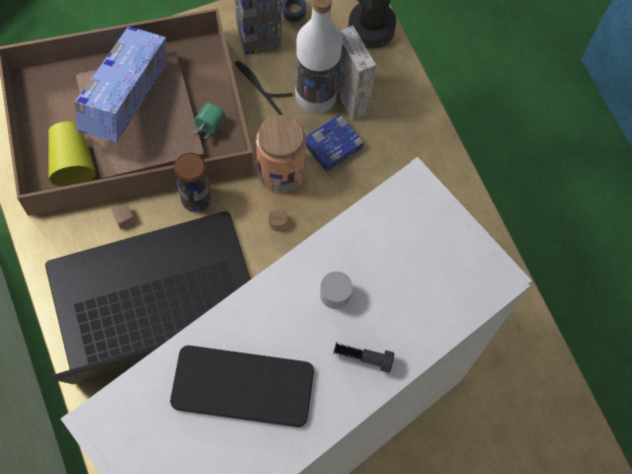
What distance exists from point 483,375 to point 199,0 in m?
1.468

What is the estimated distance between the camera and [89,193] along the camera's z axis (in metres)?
1.695

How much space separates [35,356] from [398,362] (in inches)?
54.05

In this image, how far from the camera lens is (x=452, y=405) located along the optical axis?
5.325ft

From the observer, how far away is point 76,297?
5.434 ft

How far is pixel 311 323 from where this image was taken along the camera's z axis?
1161mm

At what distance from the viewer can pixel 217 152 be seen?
1775 millimetres

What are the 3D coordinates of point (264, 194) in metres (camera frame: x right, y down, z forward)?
(-0.092, -0.076, 1.752)

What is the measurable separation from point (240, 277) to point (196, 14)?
1.628 ft

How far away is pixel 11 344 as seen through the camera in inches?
82.51

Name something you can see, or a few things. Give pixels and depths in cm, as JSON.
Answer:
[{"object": "cylinder", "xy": [277, 219], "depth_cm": 170.4}, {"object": "laptop", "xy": [141, 292], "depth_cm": 166.3}]

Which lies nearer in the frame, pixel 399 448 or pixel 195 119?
pixel 399 448

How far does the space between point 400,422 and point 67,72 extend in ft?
2.934

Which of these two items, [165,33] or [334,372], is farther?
[165,33]

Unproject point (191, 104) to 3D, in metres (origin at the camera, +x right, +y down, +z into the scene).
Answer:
(-0.228, -0.243, 1.810)

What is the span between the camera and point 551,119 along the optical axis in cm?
257.1

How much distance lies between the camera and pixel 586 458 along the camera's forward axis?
1.598m

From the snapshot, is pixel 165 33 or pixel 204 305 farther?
pixel 165 33
